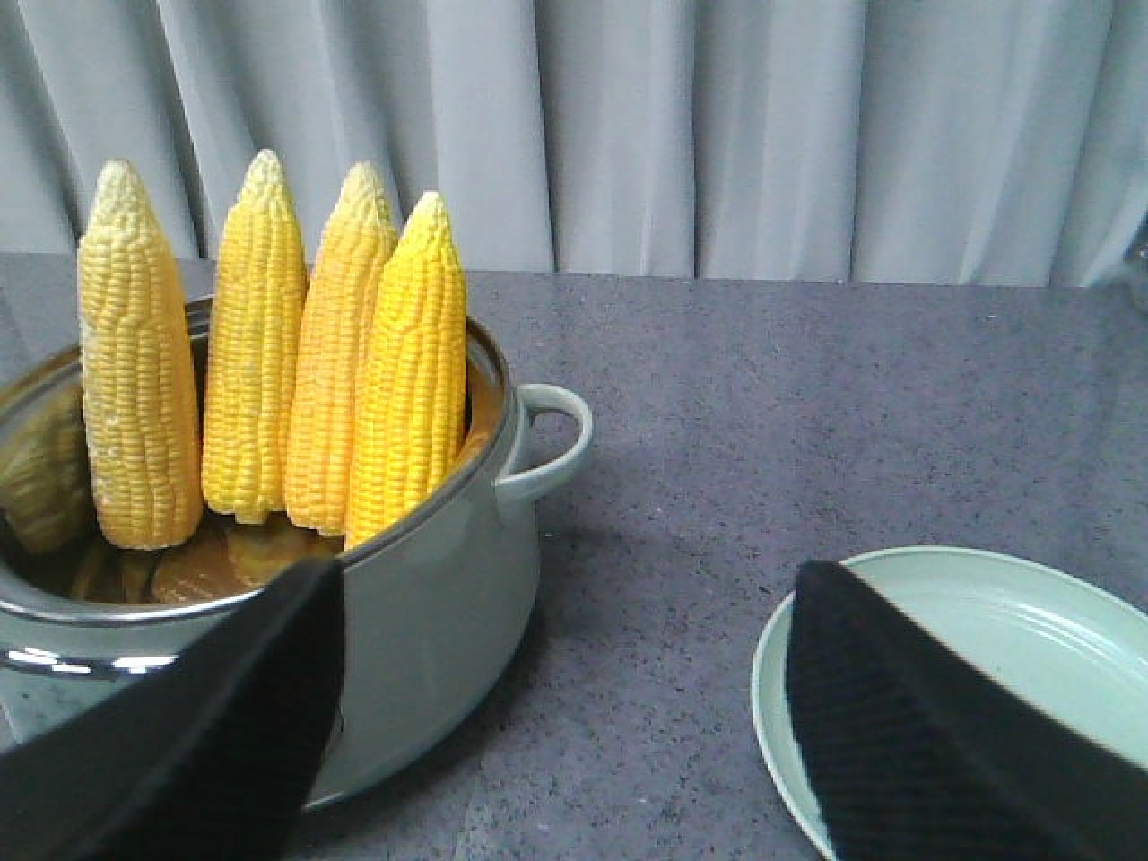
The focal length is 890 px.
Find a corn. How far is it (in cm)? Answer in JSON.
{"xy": [260, 269], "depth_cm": 43.5}
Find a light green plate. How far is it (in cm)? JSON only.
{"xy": [1043, 632], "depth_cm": 41.9}
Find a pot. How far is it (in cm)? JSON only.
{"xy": [440, 587], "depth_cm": 34.0}
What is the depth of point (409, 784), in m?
0.39
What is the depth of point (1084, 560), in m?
0.47
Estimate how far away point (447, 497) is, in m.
0.33
